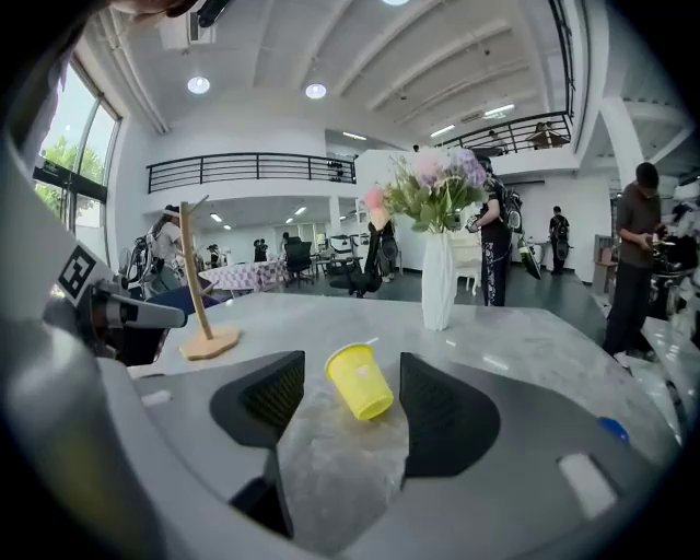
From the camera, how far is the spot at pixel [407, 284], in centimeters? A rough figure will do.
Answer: 311
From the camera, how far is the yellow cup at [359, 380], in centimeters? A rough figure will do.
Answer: 18
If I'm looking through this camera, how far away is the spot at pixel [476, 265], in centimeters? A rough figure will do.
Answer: 214
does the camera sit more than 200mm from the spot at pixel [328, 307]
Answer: Yes.
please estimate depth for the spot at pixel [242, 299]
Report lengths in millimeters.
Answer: 661
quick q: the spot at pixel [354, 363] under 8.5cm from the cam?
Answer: No.
